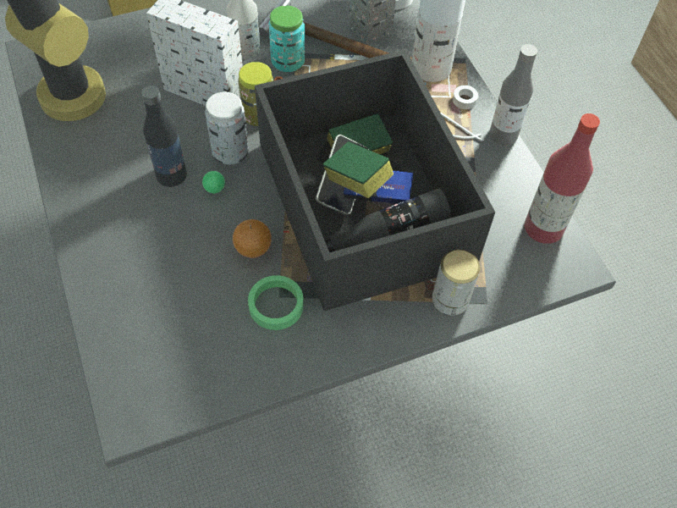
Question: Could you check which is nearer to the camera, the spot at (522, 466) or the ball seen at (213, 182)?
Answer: ball seen at (213, 182)

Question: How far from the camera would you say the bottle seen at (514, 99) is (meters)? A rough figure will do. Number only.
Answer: 1.5

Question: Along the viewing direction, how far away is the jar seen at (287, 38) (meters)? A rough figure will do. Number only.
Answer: 1.6

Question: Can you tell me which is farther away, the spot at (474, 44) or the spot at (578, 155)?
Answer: spot at (474, 44)

